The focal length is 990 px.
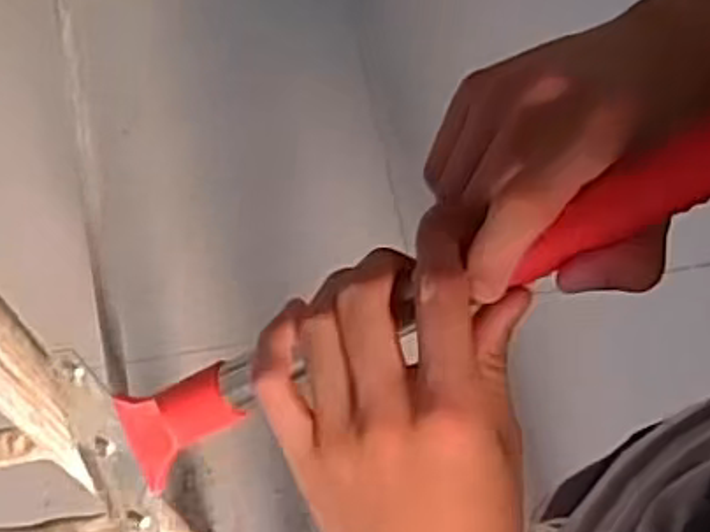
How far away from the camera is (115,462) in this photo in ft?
1.452

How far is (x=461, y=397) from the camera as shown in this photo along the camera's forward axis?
1.068ft

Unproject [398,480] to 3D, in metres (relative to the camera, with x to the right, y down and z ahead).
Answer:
(0.014, 0.072, 0.330)

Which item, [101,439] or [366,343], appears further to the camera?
[101,439]

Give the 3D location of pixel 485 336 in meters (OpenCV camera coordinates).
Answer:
(0.046, 0.025, 0.348)

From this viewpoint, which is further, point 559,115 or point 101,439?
point 101,439

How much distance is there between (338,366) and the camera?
34.4cm

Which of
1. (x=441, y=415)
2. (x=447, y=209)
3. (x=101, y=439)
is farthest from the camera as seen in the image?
(x=101, y=439)

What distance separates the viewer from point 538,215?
1.081 ft

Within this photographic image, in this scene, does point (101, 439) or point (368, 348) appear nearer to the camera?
point (368, 348)

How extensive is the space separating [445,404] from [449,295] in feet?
0.121

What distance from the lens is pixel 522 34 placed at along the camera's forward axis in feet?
8.227

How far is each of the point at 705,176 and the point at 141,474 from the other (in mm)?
268

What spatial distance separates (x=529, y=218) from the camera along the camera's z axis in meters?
0.330

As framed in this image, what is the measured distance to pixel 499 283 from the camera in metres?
0.335

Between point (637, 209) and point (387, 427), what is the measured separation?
110 mm

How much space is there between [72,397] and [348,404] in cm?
15.9

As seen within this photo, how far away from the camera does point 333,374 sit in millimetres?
345

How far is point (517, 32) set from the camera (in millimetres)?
2509

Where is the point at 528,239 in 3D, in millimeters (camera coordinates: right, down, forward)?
(58, -9, 330)

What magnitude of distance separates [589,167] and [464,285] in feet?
0.188

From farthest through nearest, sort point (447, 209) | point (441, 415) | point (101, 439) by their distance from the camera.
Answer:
point (101, 439) → point (447, 209) → point (441, 415)

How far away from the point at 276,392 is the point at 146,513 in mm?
132
